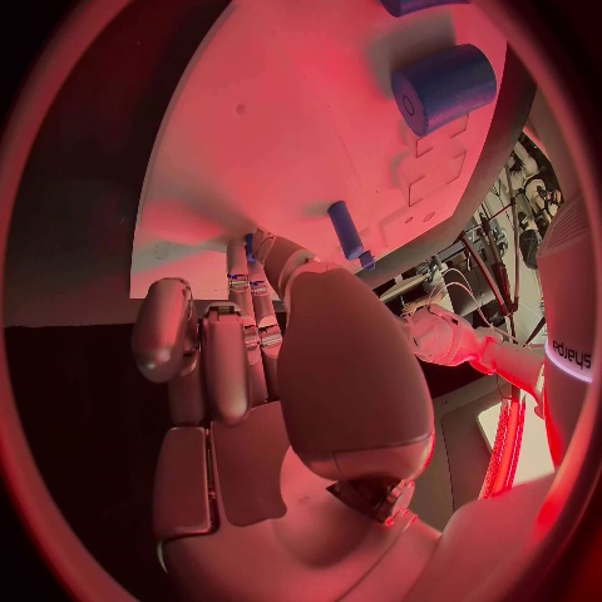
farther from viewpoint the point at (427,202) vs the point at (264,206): the point at (427,202)
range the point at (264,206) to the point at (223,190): 1.4 inches
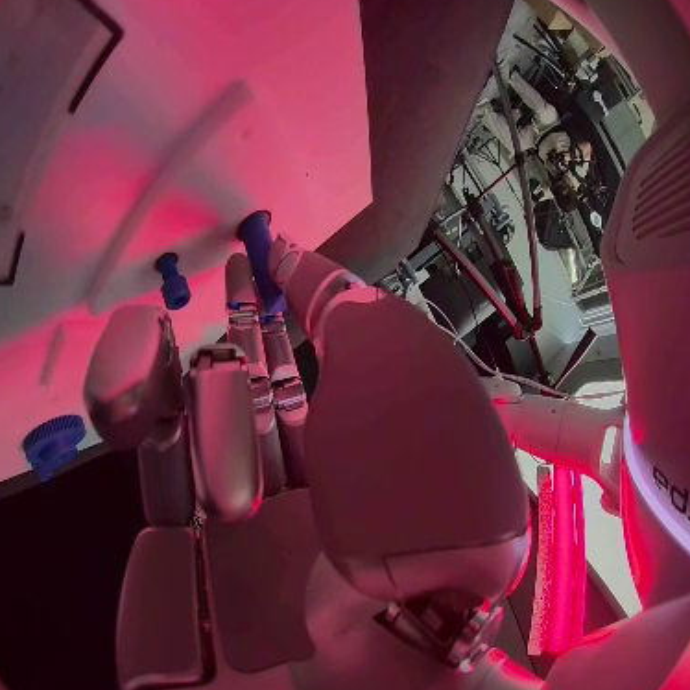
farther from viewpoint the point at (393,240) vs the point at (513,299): the point at (513,299)
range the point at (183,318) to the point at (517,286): 29.1 inches
